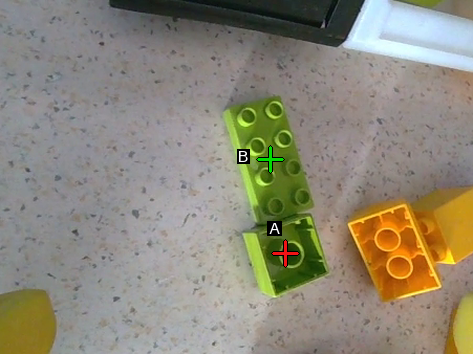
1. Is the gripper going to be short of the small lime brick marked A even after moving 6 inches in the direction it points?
no
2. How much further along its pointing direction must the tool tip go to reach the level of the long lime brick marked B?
5 inches
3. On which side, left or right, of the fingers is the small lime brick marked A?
right
